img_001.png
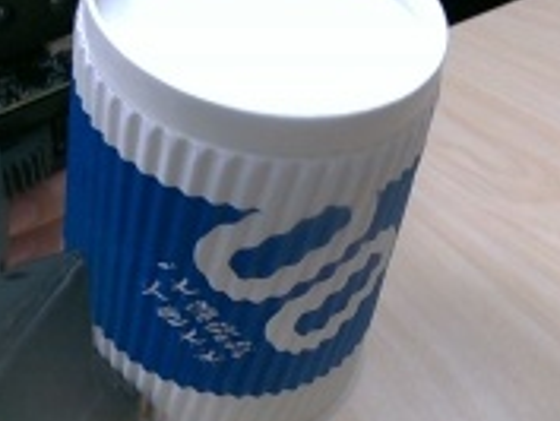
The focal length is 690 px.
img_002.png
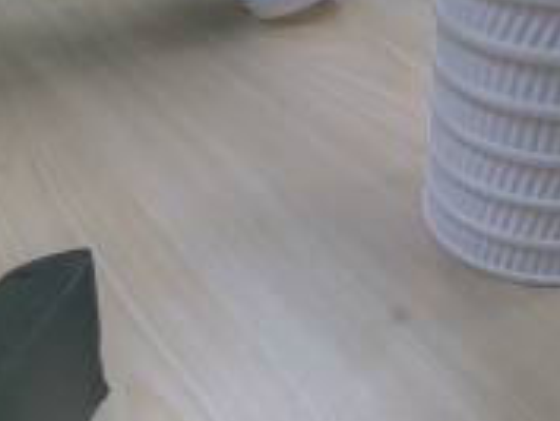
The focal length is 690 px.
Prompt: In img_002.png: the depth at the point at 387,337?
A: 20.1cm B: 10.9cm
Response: A

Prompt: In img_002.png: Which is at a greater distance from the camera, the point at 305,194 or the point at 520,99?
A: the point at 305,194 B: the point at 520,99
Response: A

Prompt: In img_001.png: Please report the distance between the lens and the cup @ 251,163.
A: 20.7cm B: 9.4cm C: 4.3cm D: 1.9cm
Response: B

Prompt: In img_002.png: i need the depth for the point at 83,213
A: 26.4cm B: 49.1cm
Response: A

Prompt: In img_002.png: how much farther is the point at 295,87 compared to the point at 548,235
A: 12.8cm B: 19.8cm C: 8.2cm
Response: A

